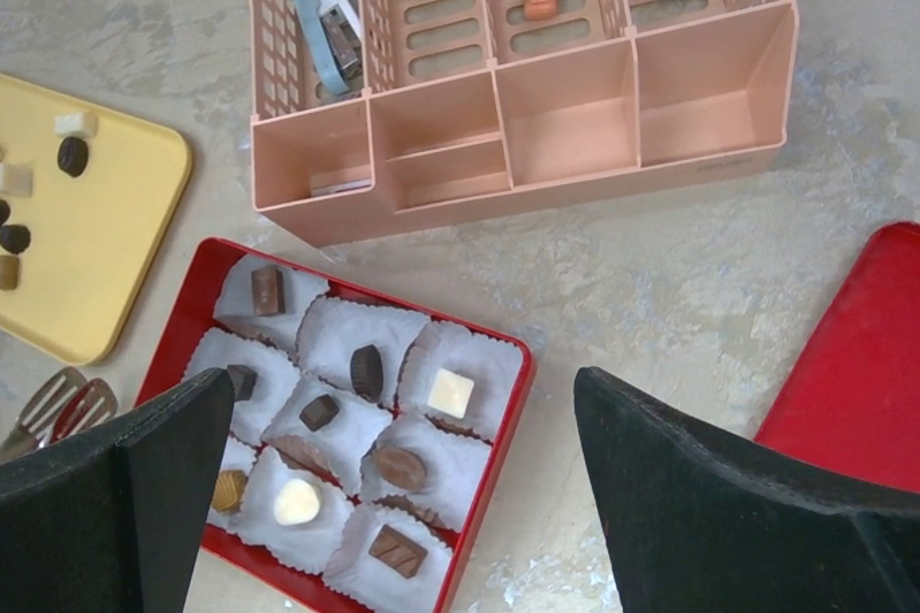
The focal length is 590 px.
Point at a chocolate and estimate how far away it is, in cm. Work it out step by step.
Location: (394, 550)
Edge pixels: (376, 538), (420, 566)
Apparent size = sqrt((420 - 376)^2 + (566 - 538)^2) = 52 px
Real size: about 3.4 cm
Distance = focal length * real size / apparent size = 590 * 3.4 / 52 = 38.6 cm
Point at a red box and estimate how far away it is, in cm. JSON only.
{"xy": [217, 254], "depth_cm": 43.3}
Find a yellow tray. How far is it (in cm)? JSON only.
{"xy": [97, 215], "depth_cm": 52.3}
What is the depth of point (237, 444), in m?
0.434
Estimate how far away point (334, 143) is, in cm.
42.2
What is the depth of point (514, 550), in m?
0.384
